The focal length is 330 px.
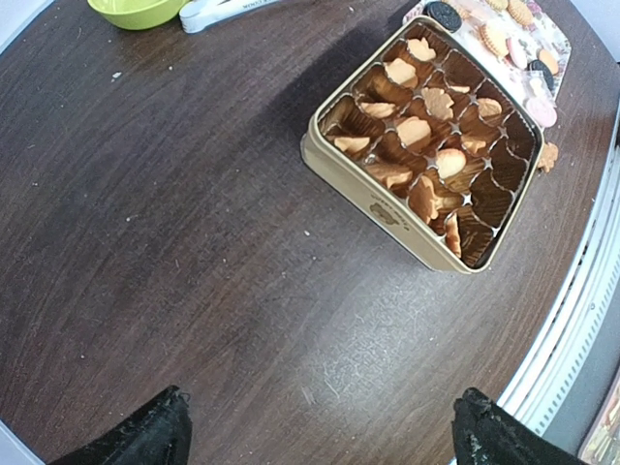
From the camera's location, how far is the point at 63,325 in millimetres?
221

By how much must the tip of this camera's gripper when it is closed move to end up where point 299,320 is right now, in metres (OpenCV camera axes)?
(-0.017, 0.011, 0.173)

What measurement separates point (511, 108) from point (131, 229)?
36.9 cm

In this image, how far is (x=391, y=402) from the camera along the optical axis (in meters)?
0.279

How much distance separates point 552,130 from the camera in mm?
346

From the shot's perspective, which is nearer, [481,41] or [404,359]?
[404,359]

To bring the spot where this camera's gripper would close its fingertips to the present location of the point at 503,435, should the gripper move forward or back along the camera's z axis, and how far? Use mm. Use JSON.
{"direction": "back", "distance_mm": 30}

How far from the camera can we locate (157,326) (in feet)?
0.790

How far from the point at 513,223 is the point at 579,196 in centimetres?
15.6

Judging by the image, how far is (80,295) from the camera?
0.745ft

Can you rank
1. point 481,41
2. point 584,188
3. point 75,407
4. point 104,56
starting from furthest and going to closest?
point 584,188, point 481,41, point 104,56, point 75,407

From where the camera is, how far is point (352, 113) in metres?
0.250

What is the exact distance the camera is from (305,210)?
27.1cm

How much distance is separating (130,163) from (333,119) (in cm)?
17.6

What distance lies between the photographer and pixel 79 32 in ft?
0.758

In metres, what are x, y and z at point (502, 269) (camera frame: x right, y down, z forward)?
(0.197, 0.029, 0.312)

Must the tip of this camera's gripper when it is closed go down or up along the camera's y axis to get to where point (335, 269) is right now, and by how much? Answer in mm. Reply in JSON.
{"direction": "up", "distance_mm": 30}

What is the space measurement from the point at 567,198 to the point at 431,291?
0.251 m

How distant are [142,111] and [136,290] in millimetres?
155

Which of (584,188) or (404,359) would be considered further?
(584,188)

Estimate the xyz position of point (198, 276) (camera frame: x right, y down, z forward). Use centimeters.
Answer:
(-9.7, 2.7, 25.0)

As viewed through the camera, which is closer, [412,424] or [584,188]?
[412,424]

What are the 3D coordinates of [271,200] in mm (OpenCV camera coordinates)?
(-39, -35, 266)

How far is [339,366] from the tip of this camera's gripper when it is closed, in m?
0.186

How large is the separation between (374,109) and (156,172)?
0.187 metres

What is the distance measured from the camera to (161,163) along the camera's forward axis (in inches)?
9.76

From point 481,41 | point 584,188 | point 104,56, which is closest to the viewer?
point 104,56
